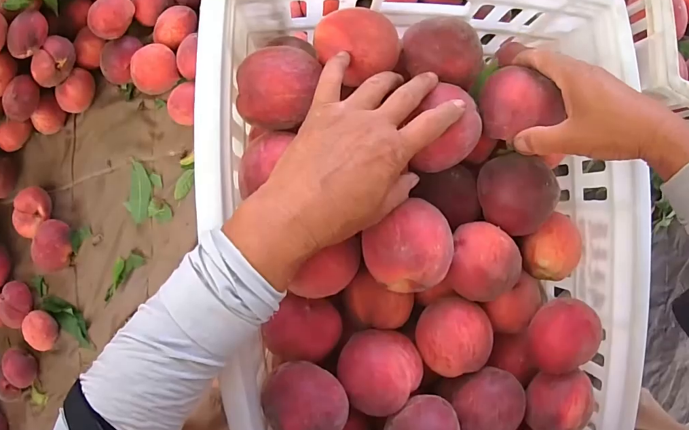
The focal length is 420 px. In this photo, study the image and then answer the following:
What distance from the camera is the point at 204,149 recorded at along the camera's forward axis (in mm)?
263

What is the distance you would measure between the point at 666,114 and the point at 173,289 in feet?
1.075

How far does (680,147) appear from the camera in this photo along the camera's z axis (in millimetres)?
198

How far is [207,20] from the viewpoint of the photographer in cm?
26.1

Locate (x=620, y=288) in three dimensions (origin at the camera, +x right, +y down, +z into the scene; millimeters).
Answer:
(238, 62, 299)

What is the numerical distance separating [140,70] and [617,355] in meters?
0.638

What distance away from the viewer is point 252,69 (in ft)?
0.953

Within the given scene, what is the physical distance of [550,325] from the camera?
0.317 meters

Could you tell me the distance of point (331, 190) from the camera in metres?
0.248

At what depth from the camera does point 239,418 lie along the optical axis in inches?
10.36

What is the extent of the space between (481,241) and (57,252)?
1.867 ft

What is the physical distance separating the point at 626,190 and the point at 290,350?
0.312 meters

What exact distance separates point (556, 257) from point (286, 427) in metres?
0.273

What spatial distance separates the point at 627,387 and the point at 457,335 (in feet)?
0.551

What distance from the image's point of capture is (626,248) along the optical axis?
0.958 feet

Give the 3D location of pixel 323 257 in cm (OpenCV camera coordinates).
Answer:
(-1.6, 3.2, 30.8)

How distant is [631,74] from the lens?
27.7 centimetres

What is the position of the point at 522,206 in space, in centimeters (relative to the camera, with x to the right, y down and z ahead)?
(14.7, -0.9, 32.4)
